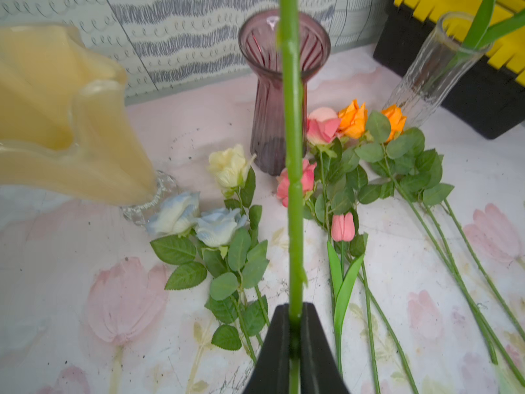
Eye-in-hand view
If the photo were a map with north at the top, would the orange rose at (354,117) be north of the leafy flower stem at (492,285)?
yes
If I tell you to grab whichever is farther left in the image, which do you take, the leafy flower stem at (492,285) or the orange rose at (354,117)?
the orange rose
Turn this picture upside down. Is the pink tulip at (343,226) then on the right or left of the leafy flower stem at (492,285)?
right
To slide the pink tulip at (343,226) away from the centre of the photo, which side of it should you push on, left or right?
left
